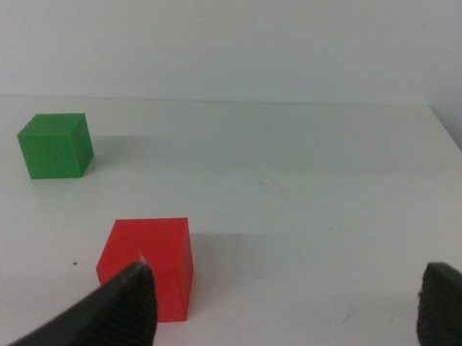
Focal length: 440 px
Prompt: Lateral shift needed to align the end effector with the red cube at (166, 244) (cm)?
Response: Left: 7.3 centimeters

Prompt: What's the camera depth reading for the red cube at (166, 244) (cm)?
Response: 28.6 centimeters

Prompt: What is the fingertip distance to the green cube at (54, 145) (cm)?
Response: 37.8 centimeters

